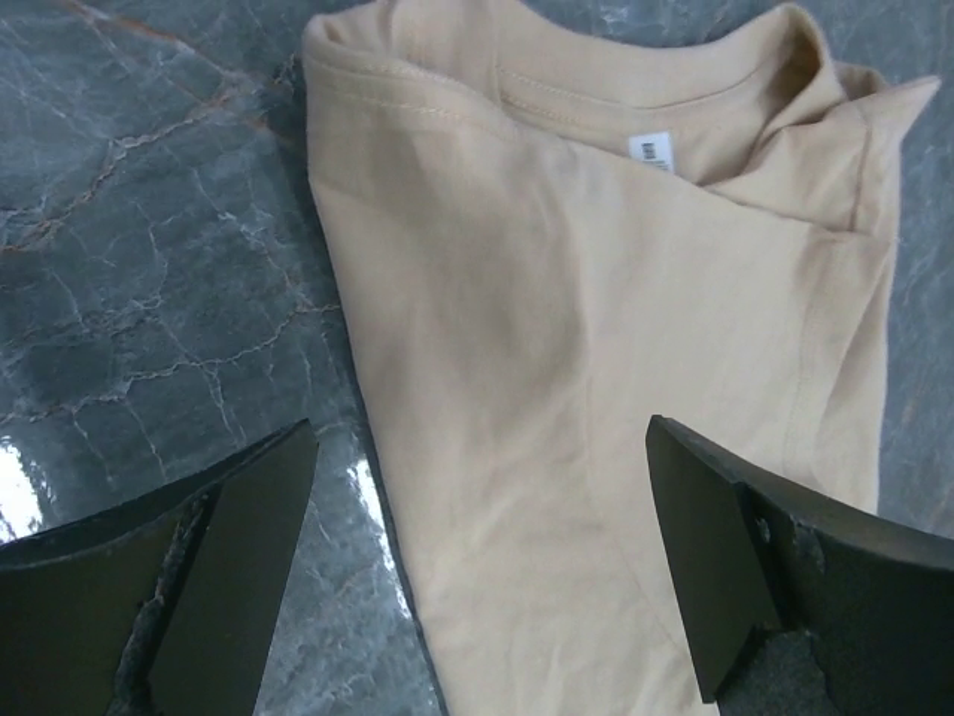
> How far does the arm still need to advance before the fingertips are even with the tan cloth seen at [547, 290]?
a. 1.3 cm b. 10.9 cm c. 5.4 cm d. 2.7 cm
c
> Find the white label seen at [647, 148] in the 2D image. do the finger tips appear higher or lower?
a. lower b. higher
a
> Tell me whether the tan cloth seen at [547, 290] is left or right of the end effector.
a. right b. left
a
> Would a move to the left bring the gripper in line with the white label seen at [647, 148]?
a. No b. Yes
a
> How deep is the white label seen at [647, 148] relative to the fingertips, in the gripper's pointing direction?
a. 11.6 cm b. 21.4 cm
a
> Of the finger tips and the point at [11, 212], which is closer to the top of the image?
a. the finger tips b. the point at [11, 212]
b
